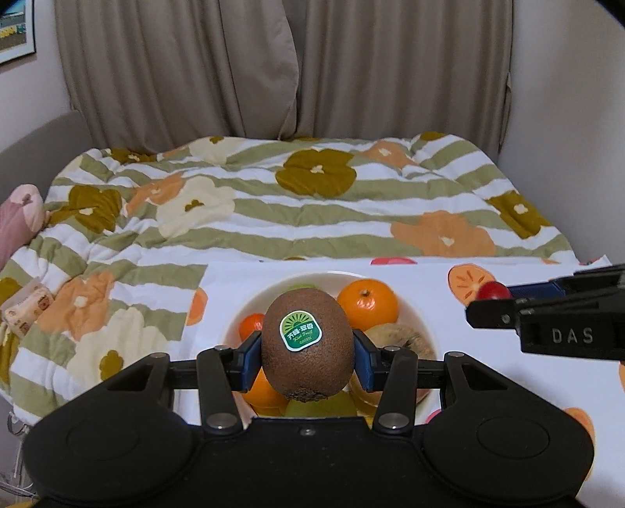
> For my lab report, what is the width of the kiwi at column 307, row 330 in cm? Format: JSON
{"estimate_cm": 4.3}
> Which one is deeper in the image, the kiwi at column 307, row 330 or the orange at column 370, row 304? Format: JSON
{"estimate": "orange"}
